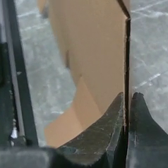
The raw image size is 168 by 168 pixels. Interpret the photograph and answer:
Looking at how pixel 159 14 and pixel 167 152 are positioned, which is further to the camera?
pixel 159 14

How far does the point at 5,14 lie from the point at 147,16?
36.5cm

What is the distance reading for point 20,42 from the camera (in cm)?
60.5

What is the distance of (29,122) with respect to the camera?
48.4 centimetres

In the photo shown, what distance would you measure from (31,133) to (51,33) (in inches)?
8.14

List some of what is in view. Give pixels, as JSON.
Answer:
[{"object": "cardboard", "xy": [82, 3]}]

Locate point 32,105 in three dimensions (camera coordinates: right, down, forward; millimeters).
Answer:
(-83, 35, 497)

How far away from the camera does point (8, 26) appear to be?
655mm

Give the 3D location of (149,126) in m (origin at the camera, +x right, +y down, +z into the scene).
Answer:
(0.022, 0.014, 0.094)

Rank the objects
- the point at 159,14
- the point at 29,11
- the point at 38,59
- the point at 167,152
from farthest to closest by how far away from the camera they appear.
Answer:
the point at 29,11 > the point at 38,59 > the point at 159,14 > the point at 167,152

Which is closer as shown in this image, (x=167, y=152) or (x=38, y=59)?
(x=167, y=152)

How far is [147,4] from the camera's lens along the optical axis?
19.09 inches

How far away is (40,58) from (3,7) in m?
0.235

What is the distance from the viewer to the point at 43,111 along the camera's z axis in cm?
47.8

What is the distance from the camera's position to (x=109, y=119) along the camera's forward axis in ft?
0.339

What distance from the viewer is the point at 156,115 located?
0.373 meters

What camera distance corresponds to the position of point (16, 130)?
0.484 m

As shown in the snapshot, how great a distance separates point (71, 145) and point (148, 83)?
1.106 ft
